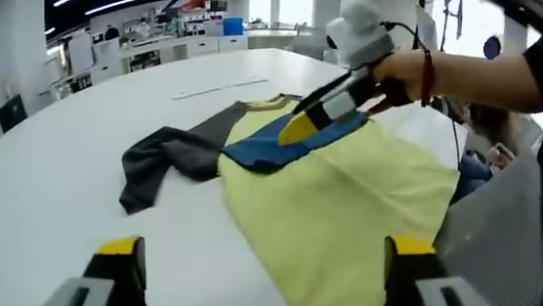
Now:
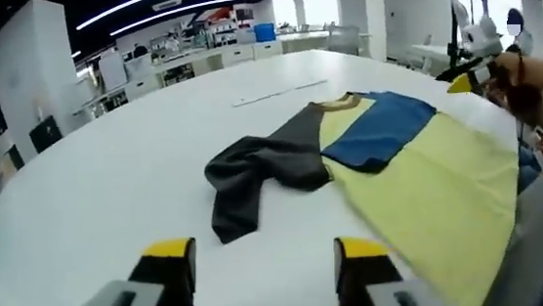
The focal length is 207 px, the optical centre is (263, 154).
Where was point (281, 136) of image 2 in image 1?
[198, 130]
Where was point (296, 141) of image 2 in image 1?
[206, 136]
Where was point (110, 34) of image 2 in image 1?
[85, 13]
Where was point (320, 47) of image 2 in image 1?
[285, 46]
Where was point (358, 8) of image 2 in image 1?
[333, 12]
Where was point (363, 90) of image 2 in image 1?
[299, 93]
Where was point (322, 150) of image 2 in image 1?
[224, 147]
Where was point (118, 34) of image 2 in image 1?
[93, 14]
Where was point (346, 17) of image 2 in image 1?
[319, 19]
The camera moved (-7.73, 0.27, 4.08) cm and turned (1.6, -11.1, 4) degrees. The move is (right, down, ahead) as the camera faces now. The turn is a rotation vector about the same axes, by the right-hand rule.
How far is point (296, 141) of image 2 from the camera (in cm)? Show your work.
Match in image 1: (206, 136)
Lens distortion: small
Corrected for the turn = (206, 136) rotated by (-1.6, 11.1, -4) degrees = (247, 145)
Parallax in x = 247 - 296 = -49 px
Pixels from centre = 247 - 263 = -16 px
Depth = (focal length × move right - pixels from centre × move ahead) / parallax = (207 × (-7.73) - (-16) × 4.08) / (-49) = (-1600.11 - (-65.28)) / (-49) = -1534.83 / (-49) = 31.3 cm
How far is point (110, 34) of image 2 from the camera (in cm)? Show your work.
Match in image 1: (85, 13)
Lens distortion: too large to triangulate
Depth by eye ≈ 419.2 cm
